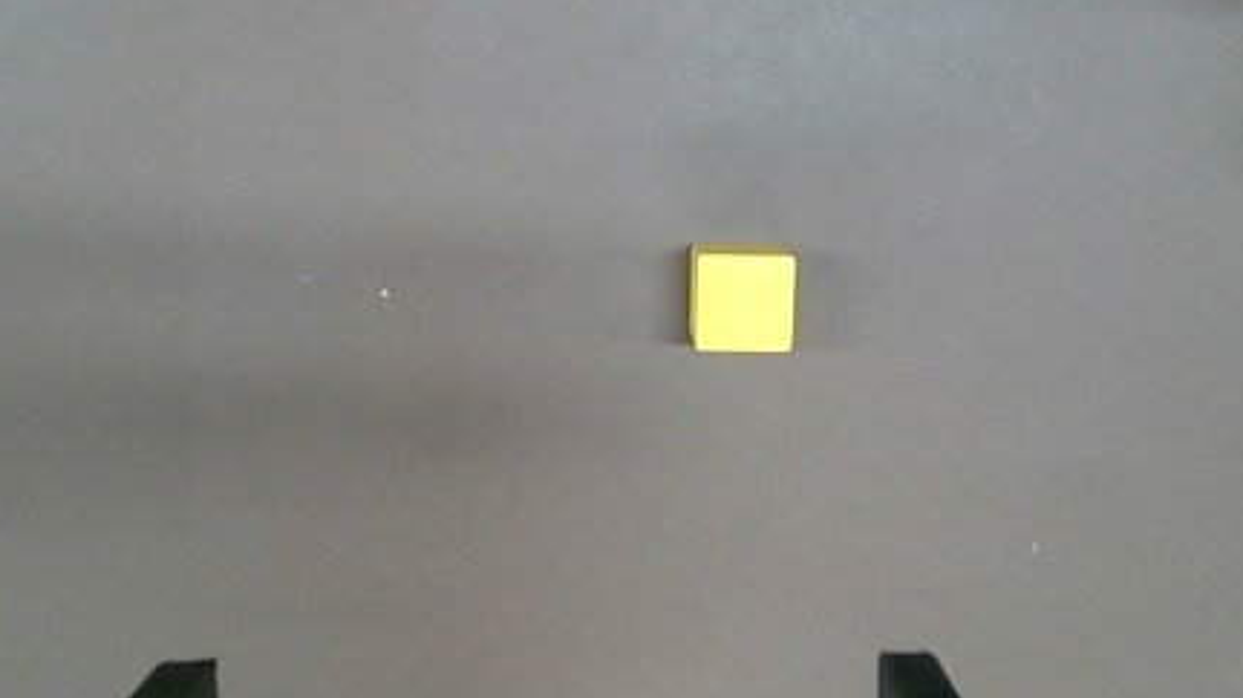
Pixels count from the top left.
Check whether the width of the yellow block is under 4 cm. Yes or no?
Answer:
no
